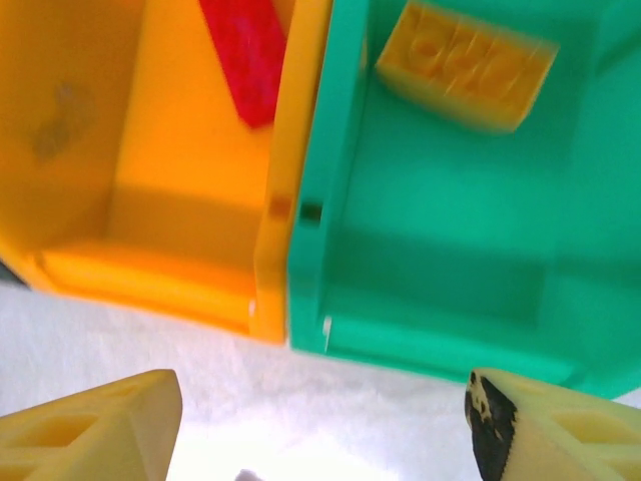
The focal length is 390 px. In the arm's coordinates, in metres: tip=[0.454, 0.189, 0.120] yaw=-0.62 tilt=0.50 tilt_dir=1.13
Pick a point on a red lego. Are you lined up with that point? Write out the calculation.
Red lego: pixel (245, 32)
Spot straight below the gripper: (336, 338)
Gap right in the picture ~ -0.040 m
Gap up in the picture ~ 0.132 m
Picture right, in the arm's axes = (cos(yaw), sin(yaw)) = (cos(-0.62), sin(-0.62)) = (0.814, -0.581)
Picture up, in the arm's axes = (-sin(yaw), cos(yaw)) = (0.581, 0.814)
Move = gap right * picture right + gap up * picture up = -0.040 * (0.814, -0.581) + 0.132 * (0.581, 0.814) = (0.044, 0.131) m
Goal = tip + move = (0.454, 0.189) + (0.044, 0.131) = (0.498, 0.320) m
Length of the move = sqrt(0.044**2 + 0.131**2) = 0.138 m
Lined up (within 0.02 m)? 0.138 >= 0.02, so no
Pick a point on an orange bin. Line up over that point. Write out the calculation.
Orange bin: pixel (143, 199)
Spot straight below the gripper: (336, 338)
Gap right in the picture ~ -0.101 m
Gap up in the picture ~ 0.061 m
Picture right, in the arm's axes = (cos(yaw), sin(yaw)) = (cos(-0.62), sin(-0.62)) = (0.814, -0.581)
Picture up, in the arm's axes = (-sin(yaw), cos(yaw)) = (0.581, 0.814)
Move = gap right * picture right + gap up * picture up = -0.101 * (0.814, -0.581) + 0.061 * (0.581, 0.814) = (-0.047, 0.108) m
Goal = tip + move = (0.454, 0.189) + (-0.047, 0.108) = (0.407, 0.297) m
Length of the move = sqrt((-0.047)**2 + 0.108**2) = 0.118 m
Lined up to begin with (within 0.02 m)? 0.118 >= 0.02, so no
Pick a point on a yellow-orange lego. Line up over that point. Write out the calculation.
Yellow-orange lego: pixel (462, 67)
Spot straight below the gripper: (336, 338)
Gap right in the picture ~ 0.052 m
Gap up in the picture ~ 0.107 m
Picture right, in the arm's axes = (cos(yaw), sin(yaw)) = (cos(-0.62), sin(-0.62)) = (0.814, -0.581)
Picture up, in the arm's axes = (-sin(yaw), cos(yaw)) = (0.581, 0.814)
Move = gap right * picture right + gap up * picture up = 0.052 * (0.814, -0.581) + 0.107 * (0.581, 0.814) = (0.104, 0.057) m
Goal = tip + move = (0.454, 0.189) + (0.104, 0.057) = (0.558, 0.246) m
Length of the move = sqrt(0.104**2 + 0.057**2) = 0.119 m
Lined up to begin with (within 0.02 m)? 0.119 >= 0.02, so no
